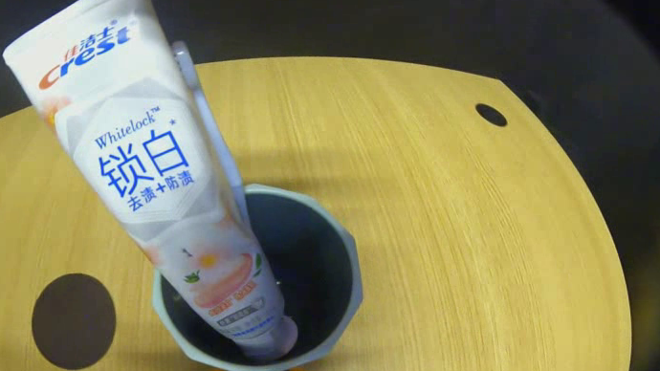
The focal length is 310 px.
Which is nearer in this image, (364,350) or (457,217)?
(364,350)

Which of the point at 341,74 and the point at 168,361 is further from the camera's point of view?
the point at 341,74

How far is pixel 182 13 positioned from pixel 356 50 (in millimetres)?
233

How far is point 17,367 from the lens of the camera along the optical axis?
0.096 meters

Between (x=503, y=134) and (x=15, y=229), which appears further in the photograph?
(x=503, y=134)

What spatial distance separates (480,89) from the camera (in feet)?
1.307

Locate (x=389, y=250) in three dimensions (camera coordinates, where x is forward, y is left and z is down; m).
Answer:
(0.210, -0.043, 0.050)

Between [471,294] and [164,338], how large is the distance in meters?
0.214

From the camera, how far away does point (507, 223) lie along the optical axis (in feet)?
0.803

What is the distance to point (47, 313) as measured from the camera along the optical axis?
0.135 metres

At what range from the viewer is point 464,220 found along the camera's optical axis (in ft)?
0.781

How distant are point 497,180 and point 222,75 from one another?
1.082ft

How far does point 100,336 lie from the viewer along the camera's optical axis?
13.7cm

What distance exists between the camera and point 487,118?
350 mm

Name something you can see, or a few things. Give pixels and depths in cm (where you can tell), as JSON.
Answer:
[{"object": "cup", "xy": [341, 269]}, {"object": "coaster", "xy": [74, 320], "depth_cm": 13.8}, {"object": "toothbrush", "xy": [205, 111]}, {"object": "toothpaste", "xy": [145, 163]}]

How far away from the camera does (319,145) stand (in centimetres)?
26.7

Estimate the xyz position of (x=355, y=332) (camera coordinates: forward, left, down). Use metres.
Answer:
(0.169, -0.020, 0.099)

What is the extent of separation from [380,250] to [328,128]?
0.453ft
